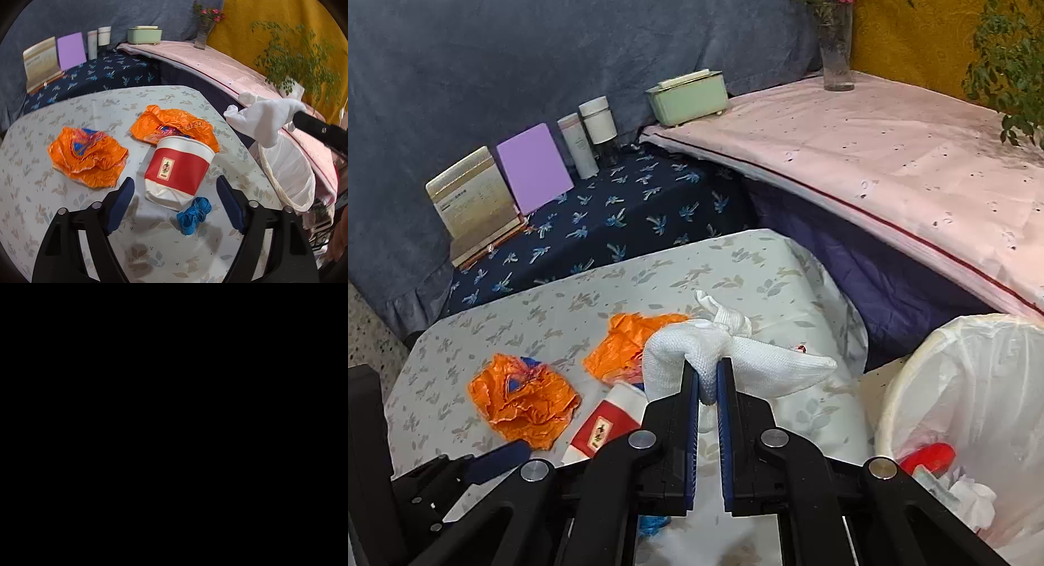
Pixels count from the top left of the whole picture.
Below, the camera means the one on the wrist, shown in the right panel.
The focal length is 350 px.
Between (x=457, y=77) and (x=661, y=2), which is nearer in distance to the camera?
(x=457, y=77)

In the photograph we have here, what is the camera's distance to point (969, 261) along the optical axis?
264mm

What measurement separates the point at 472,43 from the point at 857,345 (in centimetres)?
111.6

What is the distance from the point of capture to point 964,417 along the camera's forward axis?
0.978 ft

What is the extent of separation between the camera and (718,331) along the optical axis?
0.124 m

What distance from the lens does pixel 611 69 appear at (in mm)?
814

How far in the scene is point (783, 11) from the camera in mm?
826

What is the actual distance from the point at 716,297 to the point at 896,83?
0.970 meters

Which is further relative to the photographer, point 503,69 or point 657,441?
point 503,69

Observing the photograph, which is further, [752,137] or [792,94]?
[792,94]

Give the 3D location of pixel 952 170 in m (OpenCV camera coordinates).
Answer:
(0.374, -0.167, 0.388)

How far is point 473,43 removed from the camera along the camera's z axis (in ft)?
1.953

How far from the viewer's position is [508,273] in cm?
62.6

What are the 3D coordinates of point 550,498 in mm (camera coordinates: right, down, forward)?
(-32, 46, 60)

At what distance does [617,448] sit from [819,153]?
1.674ft

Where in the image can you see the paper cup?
(601, 428)

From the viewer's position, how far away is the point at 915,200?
0.331m

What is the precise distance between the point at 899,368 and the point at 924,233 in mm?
275
